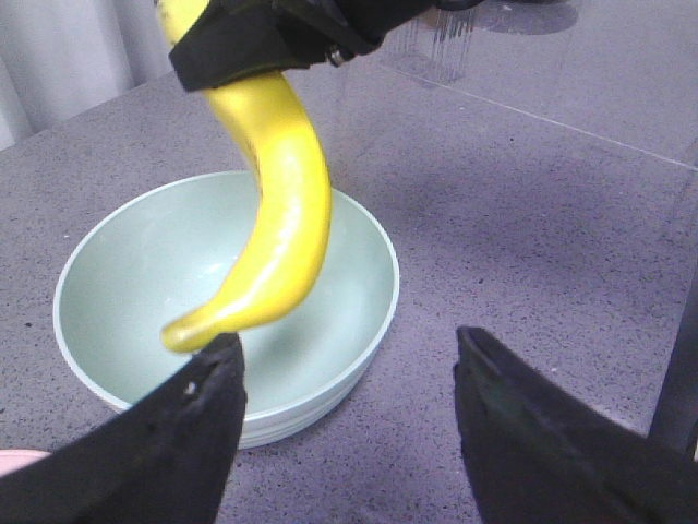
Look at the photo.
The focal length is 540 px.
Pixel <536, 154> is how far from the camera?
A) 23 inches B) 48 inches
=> A
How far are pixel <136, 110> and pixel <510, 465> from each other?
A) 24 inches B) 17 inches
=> A
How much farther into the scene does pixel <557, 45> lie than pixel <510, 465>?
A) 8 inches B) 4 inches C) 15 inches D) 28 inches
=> D
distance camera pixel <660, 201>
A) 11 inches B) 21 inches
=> B
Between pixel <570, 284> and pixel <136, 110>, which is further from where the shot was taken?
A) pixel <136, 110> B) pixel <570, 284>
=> A
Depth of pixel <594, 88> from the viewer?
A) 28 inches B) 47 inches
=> A
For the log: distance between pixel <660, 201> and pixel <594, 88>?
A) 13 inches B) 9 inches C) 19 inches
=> B
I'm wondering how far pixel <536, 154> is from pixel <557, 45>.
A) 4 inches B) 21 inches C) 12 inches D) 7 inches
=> C
